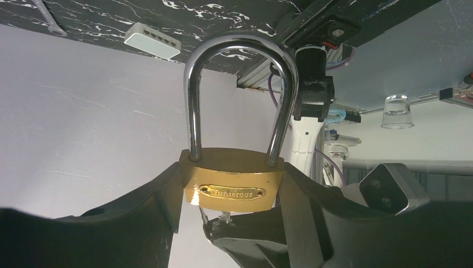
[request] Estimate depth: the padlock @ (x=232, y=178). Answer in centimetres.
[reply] 12.5 cm
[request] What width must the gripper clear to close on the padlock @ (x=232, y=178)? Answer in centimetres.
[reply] 5.1 cm
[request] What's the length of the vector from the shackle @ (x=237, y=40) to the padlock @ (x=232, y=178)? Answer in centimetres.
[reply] 6.6 cm
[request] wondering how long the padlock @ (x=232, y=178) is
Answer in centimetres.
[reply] 9.3 cm
